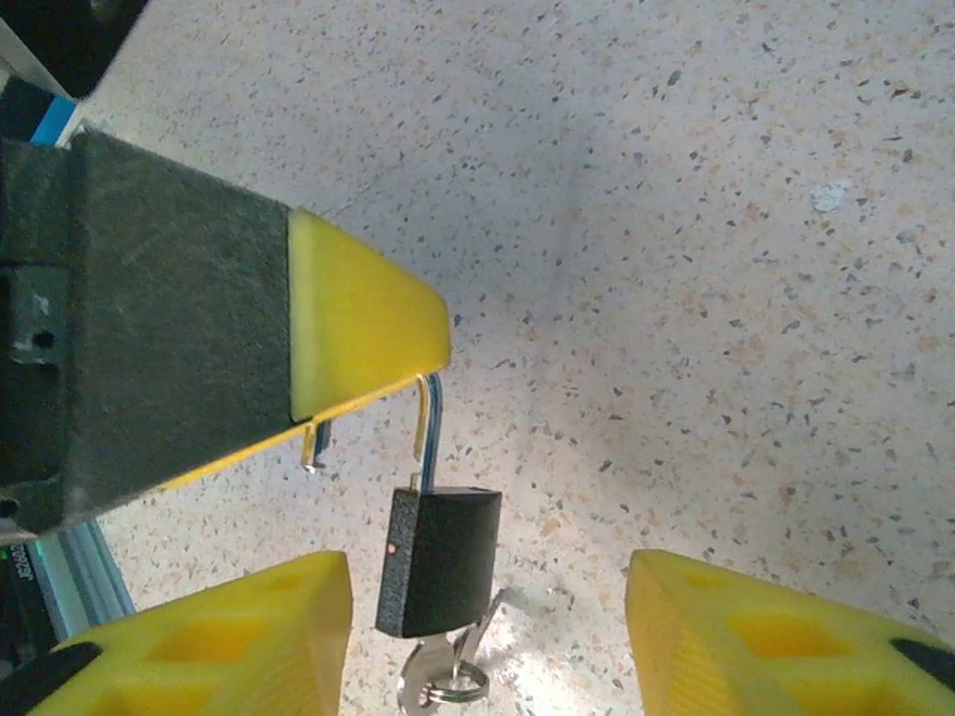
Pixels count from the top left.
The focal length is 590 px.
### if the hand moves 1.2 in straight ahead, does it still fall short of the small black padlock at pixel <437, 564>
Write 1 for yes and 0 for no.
0

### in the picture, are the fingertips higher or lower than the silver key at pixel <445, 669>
higher

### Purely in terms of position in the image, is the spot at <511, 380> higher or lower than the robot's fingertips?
higher

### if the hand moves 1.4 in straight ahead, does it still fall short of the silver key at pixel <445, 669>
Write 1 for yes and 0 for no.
0

